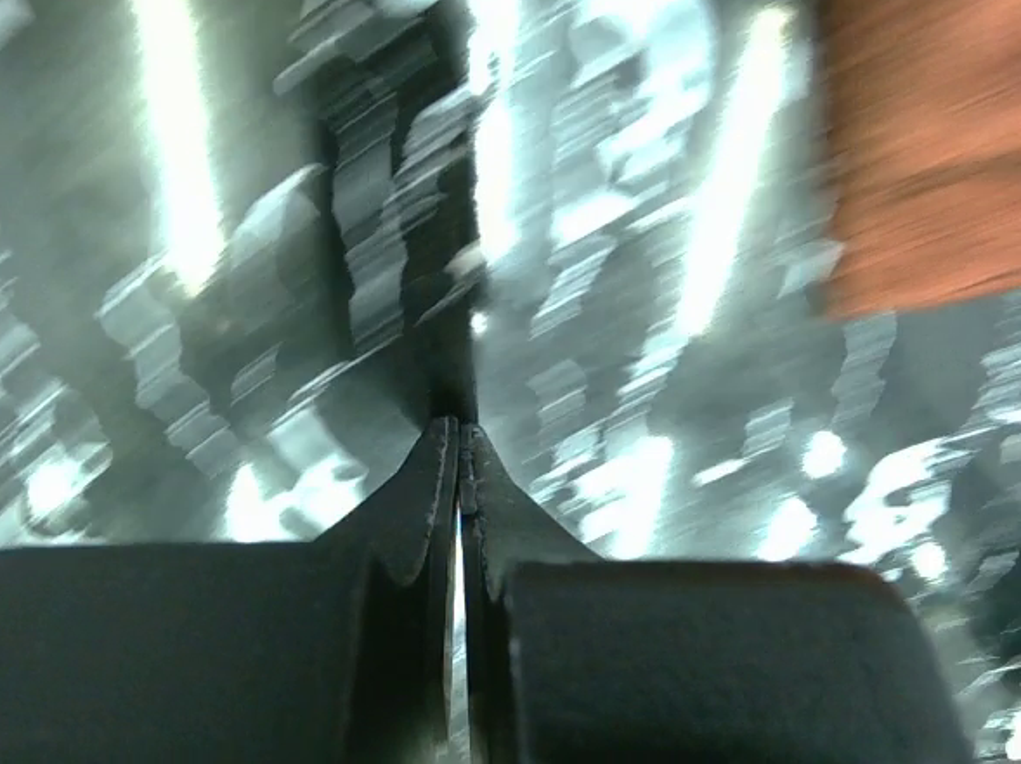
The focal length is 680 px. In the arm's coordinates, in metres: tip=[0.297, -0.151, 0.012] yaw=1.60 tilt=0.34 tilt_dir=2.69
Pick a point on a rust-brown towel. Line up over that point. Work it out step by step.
Rust-brown towel: pixel (923, 23)
Spot straight below the gripper: (457, 428)
Gap right in the image ≈ 0.074 m
Gap up in the image ≈ 0.084 m
Image right, in the arm's axes = (cos(yaw), sin(yaw)) = (cos(1.60), sin(1.60)) = (-0.029, 1.000)
Image up, in the arm's axes = (-sin(yaw), cos(yaw)) = (-1.000, -0.029)
Move = gap right × image right + gap up × image up = 0.074 × (-0.029, 1.000) + 0.084 × (-1.000, -0.029) = (-0.086, 0.072) m
New position = tip + move = (0.297, -0.151) + (-0.086, 0.072) = (0.211, -0.079) m
Distance to move = √((-0.086)² + 0.072²) = 0.112 m
Lined up to begin with (within 0.02 m)? 0.112 ≥ 0.02, so no
